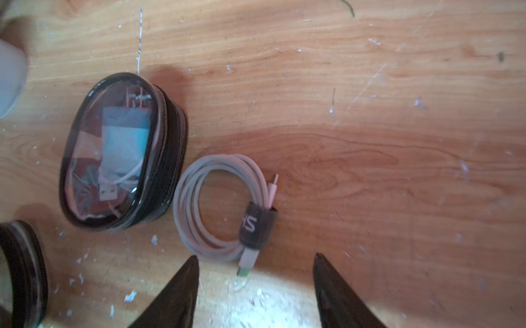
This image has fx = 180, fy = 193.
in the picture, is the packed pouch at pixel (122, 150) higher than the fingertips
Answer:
Yes.
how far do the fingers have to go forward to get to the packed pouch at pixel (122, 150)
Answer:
The forward offset of the packed pouch at pixel (122, 150) from the gripper's fingertips along the gripper's pointing direction is 2.2 inches.
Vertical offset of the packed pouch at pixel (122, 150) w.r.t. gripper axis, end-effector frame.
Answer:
The up/down move of the end effector in its own frame that lines it up with the packed pouch at pixel (122, 150) is 1.4 inches up.
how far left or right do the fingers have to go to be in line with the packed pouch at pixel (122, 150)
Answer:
Lining my fingers up with the packed pouch at pixel (122, 150) takes a sideways move of 3.8 inches to the left.
